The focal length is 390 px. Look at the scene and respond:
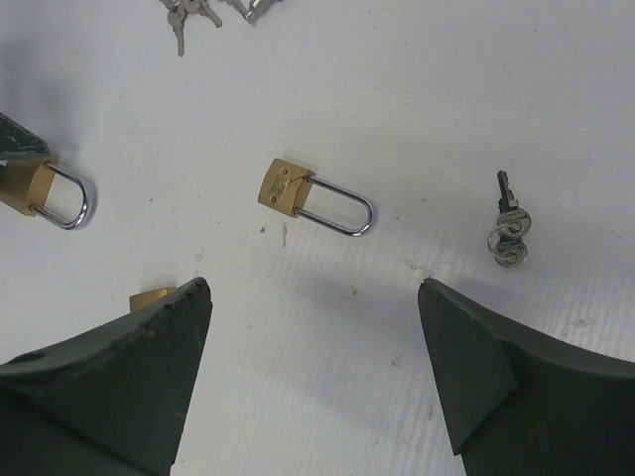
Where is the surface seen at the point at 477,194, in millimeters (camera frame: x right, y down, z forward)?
(81, -23, 195)

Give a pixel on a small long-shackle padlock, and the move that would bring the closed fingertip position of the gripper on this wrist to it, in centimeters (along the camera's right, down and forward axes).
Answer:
(288,187), offset (-1.7, -4.9, 7.8)

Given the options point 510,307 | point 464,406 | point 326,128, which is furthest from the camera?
point 326,128

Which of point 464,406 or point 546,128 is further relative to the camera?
point 546,128

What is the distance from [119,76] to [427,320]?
1.058 ft

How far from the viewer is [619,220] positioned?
170 mm

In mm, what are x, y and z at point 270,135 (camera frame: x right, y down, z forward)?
(-32, -69, 252)

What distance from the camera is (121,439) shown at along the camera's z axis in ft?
0.269

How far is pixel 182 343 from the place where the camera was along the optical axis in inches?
4.62

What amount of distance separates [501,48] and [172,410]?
0.220 m

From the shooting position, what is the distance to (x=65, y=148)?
13.46 inches

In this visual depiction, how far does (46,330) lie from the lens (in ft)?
1.069

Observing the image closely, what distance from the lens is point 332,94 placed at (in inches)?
9.28

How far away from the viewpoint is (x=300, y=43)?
250 millimetres

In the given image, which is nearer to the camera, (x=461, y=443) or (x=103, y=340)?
(x=103, y=340)

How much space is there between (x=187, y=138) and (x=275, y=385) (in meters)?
0.184

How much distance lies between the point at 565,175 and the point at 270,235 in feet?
0.532

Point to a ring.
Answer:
[508,227]

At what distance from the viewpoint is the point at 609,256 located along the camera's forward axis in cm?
17.0
